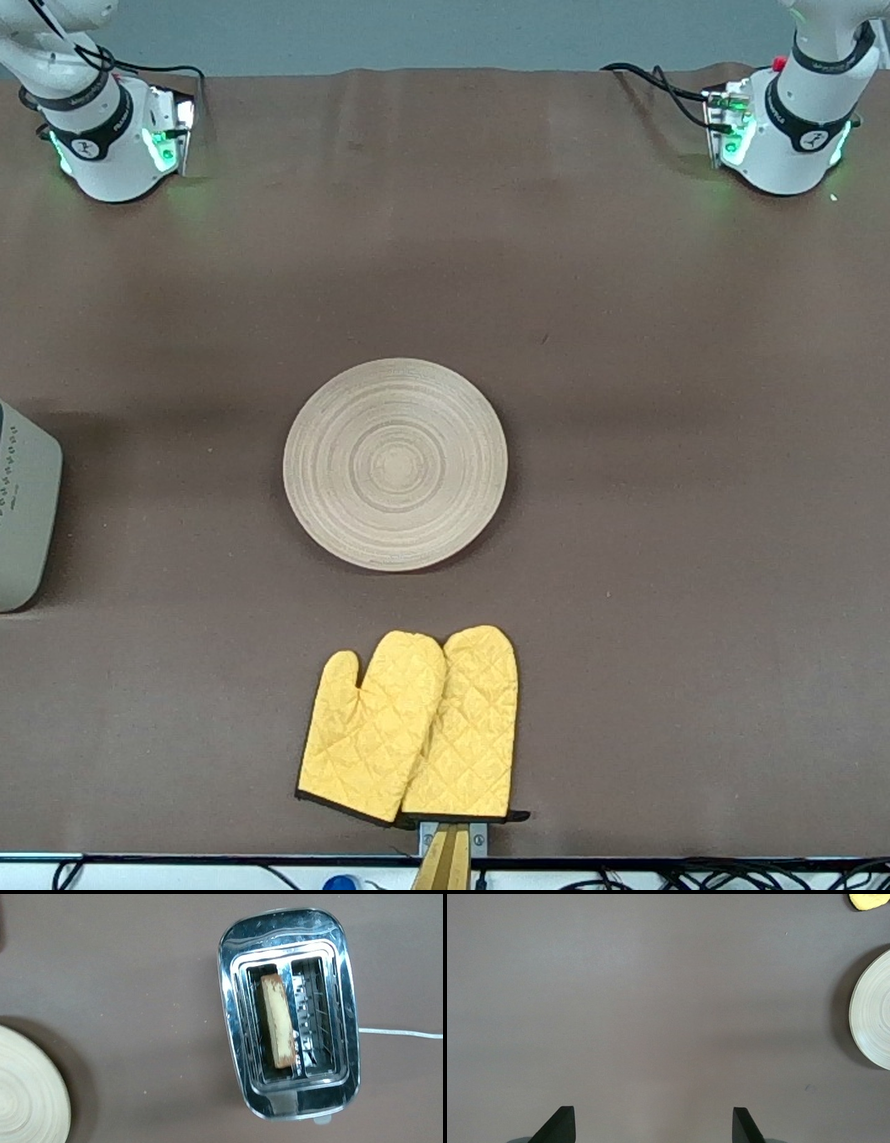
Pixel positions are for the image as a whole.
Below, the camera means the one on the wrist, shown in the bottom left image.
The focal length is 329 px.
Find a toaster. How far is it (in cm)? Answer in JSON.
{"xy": [288, 1107], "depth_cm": 40.4}
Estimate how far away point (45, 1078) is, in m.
0.563
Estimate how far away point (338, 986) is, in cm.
38.2
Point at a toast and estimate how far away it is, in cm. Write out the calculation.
Pixel: (277, 1020)
Edge pixels: (271, 974), (287, 1066)
Size in the image = √((287 - 271)² + (1066 - 974)²) = 93 px
True size ≈ 10.7 cm
Distance from the camera = focal length · true size / size in the image = 329 · 10.7 / 93 = 37.9 cm
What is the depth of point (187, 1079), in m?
0.584
